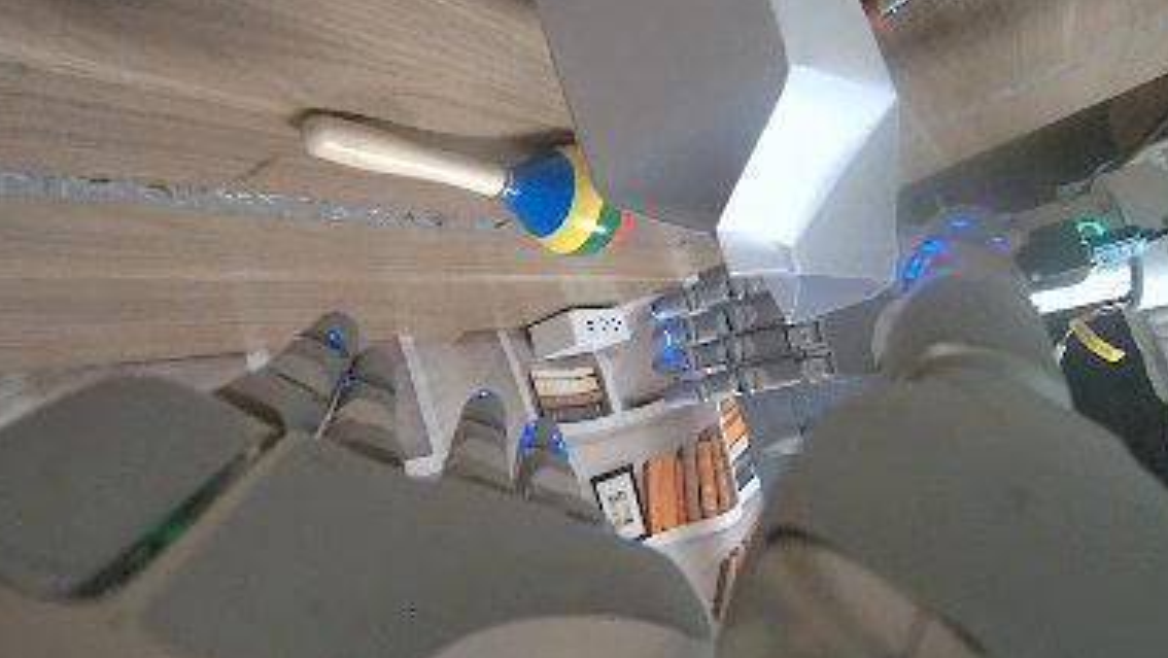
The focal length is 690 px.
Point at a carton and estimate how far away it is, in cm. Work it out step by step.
Location: (718, 44)
Opposite edges: (575, 135), (862, 20)
Size in the image = √((862 - 575)² + (135 - 20)²) = 309 px
True size ≈ 9.1 cm
Depth = focal length · true size / size in the image = 690 · 9.1 / 309 = 20.3 cm
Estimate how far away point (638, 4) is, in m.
0.204
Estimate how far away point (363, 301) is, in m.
0.540
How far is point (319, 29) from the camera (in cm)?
22.7
